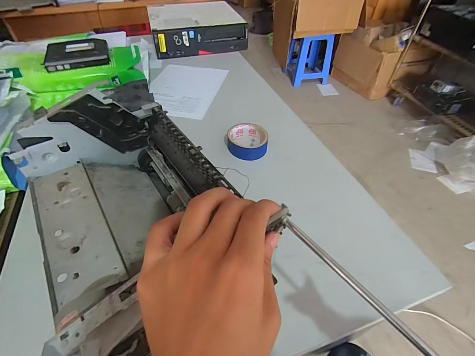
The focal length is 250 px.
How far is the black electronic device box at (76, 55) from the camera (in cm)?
61.6
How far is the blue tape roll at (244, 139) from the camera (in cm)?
55.0
